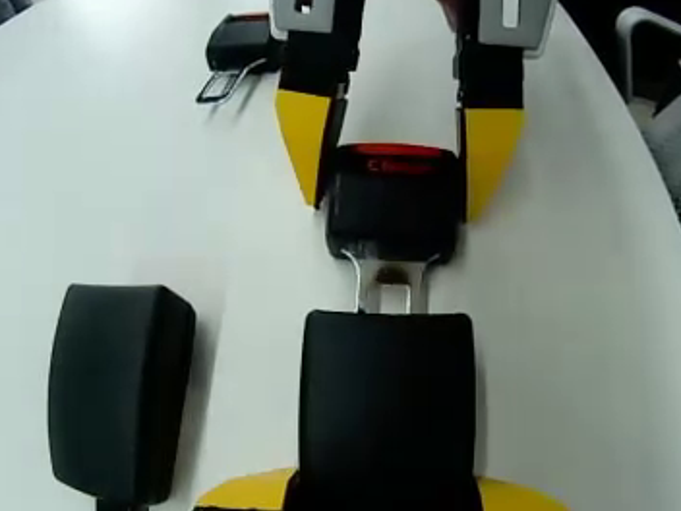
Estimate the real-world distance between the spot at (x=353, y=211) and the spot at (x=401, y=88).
The spot at (x=353, y=211) and the spot at (x=401, y=88) are 4.2 inches apart.

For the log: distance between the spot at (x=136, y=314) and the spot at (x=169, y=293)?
The real-world distance between the spot at (x=136, y=314) and the spot at (x=169, y=293) is approximately 0.6 inches.

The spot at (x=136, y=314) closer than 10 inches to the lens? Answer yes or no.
Yes.

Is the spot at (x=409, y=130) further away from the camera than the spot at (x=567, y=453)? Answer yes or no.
Yes.

